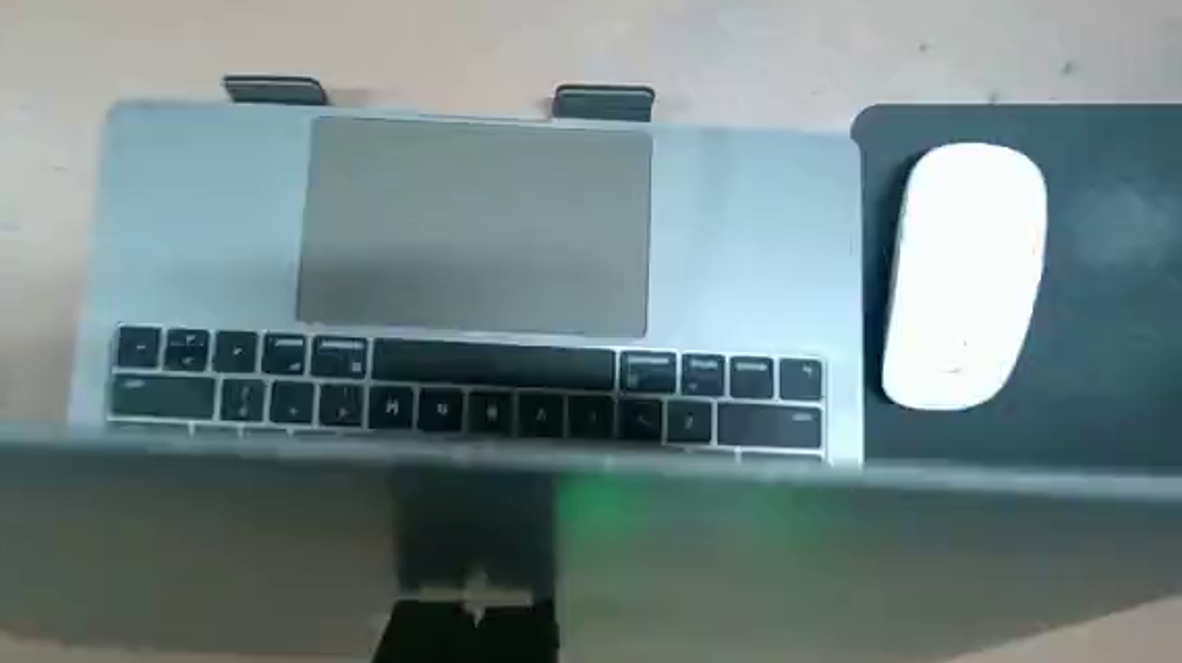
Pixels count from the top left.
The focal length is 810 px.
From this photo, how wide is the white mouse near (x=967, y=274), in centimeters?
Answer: 6.0 centimeters
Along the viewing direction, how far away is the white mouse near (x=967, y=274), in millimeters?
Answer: 327 millimeters
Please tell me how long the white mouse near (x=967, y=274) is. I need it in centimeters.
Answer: 11.1 centimeters
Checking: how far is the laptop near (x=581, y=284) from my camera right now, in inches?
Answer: 12.2 inches
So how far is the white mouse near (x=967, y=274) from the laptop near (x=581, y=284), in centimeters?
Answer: 16.1 centimeters
